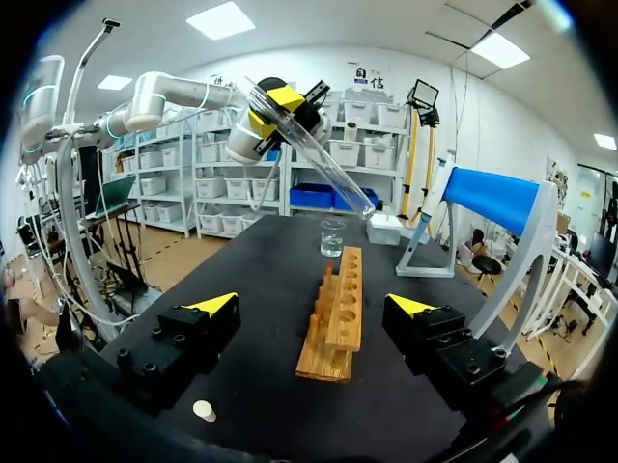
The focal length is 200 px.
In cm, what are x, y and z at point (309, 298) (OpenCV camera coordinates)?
(-0.7, 13.7, 36.8)

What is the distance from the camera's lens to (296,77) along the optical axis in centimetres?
207.4

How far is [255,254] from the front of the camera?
529 mm

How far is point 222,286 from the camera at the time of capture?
37.7 centimetres

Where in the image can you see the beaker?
[332,236]

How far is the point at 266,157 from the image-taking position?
1.98m

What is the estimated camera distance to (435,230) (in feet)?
7.81

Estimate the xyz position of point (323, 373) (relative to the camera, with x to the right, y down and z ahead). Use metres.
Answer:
(0.012, 0.179, 0.199)

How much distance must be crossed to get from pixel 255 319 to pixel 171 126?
284.0cm

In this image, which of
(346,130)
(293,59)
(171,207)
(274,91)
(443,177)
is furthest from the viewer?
(171,207)

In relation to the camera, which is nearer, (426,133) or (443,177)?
(443,177)

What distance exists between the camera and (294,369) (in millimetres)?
216

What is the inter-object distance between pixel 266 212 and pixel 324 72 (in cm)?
191.1

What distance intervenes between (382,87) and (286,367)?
2708 mm

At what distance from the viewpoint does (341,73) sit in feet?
6.50

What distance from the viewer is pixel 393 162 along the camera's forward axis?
2.11m

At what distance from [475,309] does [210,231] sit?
8.380 feet

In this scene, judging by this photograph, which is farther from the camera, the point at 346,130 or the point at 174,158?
the point at 174,158
